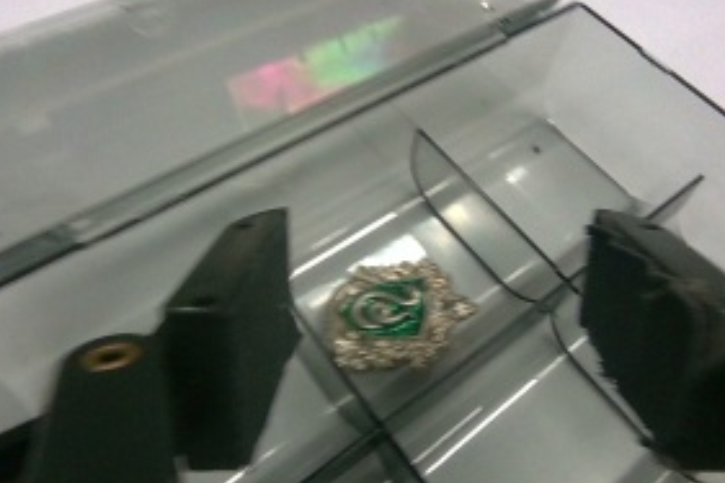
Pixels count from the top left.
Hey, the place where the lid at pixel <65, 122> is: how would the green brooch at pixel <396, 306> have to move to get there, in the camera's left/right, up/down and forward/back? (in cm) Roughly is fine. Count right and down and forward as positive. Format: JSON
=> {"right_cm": -11, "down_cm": -5, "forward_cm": 3}
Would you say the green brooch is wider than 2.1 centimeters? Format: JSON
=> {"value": true}
